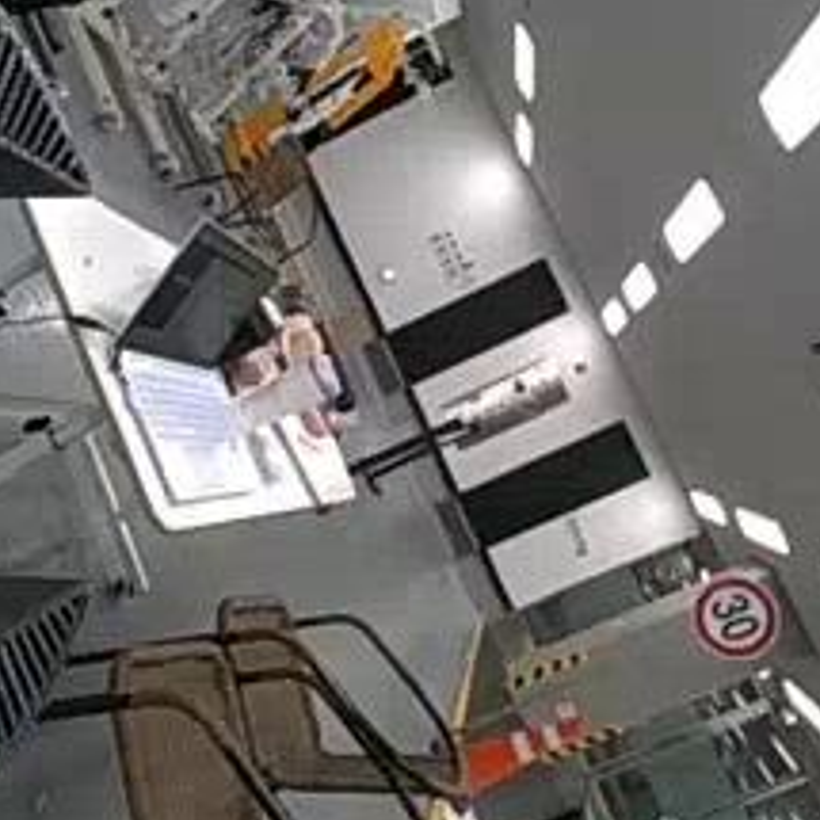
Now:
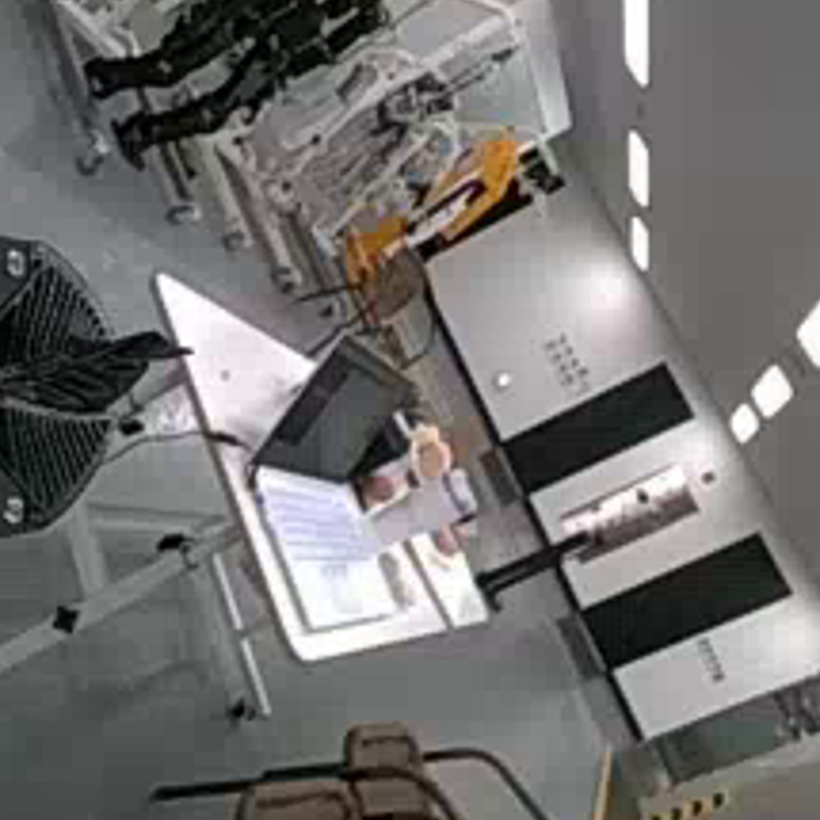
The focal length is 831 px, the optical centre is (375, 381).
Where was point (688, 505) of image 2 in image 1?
[561, 394]
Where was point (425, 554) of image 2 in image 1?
[294, 436]
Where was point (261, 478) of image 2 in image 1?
[124, 361]
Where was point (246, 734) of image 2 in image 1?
[125, 610]
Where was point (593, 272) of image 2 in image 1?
[478, 166]
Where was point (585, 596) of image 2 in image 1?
[463, 481]
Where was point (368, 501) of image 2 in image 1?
[236, 385]
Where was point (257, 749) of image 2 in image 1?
[136, 623]
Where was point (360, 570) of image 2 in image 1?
[226, 448]
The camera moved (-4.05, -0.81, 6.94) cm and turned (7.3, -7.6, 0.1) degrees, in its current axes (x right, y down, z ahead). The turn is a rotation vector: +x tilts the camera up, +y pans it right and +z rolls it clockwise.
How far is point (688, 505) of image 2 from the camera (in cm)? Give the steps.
In image 1: (561, 394)
Lens distortion: small
Corrected for the turn = (561, 394) rotated by (-7.3, 7.6, -0.1) degrees = (684, 503)
Disparity in x = 684 - 688 = -4 px, too small to triangulate
Depth ≈ 913.8 cm
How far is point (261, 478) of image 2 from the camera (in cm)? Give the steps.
In image 1: (124, 361)
Lens distortion: small
Corrected for the turn = (124, 361) rotated by (-7.3, 7.6, -0.1) degrees = (240, 467)
Disparity in x = 240 - 261 = -21 px
Pixels from centre = 240 - 375 = -135 px
Depth = (focal length * move right - pixels from centre * move ahead) / disparity = (831 * (-4.05) - (-135) * 6.94) / (-21) = (-3365.55 - (-936.9)) / (-21) = -2428.65 / (-21) = 115.7 cm
